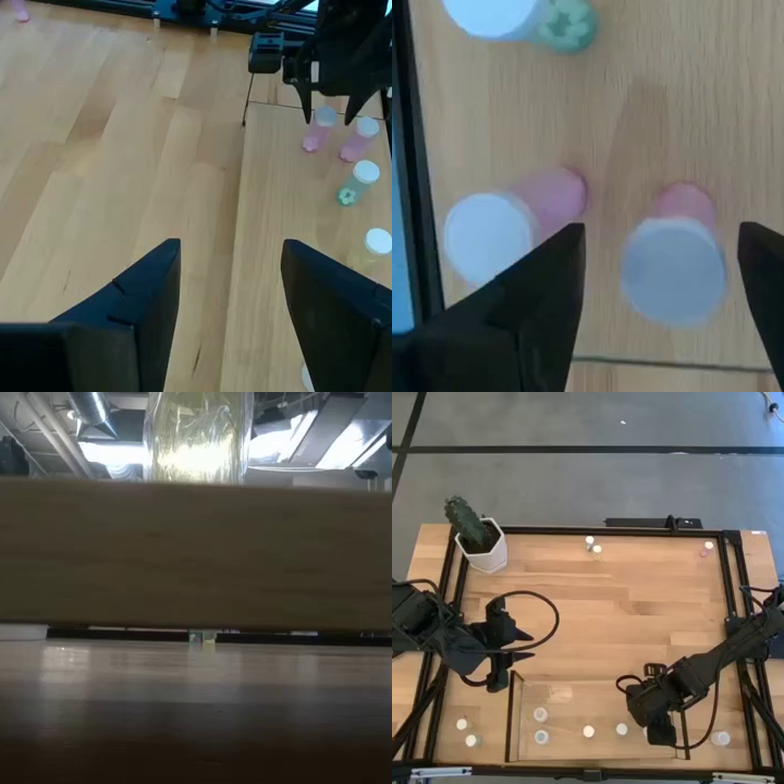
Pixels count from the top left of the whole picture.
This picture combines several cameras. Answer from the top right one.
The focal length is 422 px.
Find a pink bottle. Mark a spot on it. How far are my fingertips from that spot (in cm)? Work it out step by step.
Where the fingertips would meet: pixel (672, 243), depth ≈ 10.9 cm
Pink bottle: pixel (672, 256), depth ≈ 10.1 cm
Ahead = object depth − fingertip depth = 10.1 − 10.9 = -0.8 cm
Right of the fingertips ≈ -0.1 cm
Down from the fingertips ≈ 0.2 cm
Distance = √(ahead² + right² + down²) = √((-0.8)² + (-0.1)² + 0.2²) = 0.8 cm
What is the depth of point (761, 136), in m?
0.155
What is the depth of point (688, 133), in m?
0.159
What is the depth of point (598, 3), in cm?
15.7
